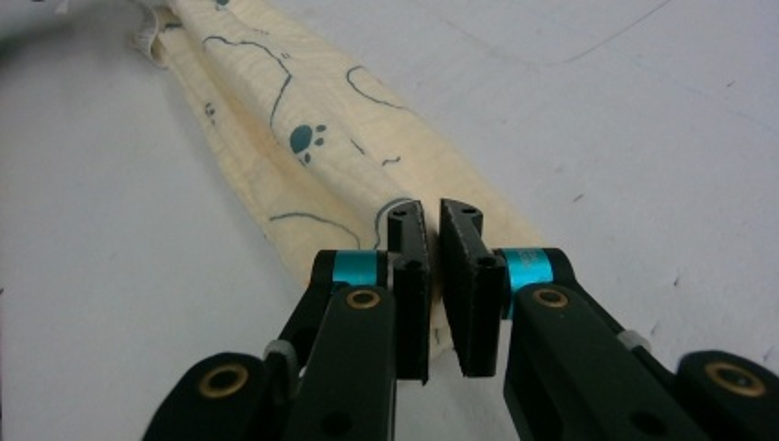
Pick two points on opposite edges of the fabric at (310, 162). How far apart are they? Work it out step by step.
Real size ≈ 8.6 cm
Edge pixels: (255, 218), (385, 88)
Apparent size = sqrt((385 - 255)^2 + (218 - 88)^2) = 184 px
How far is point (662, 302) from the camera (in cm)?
12.5
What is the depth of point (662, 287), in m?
0.128
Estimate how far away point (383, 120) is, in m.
0.173
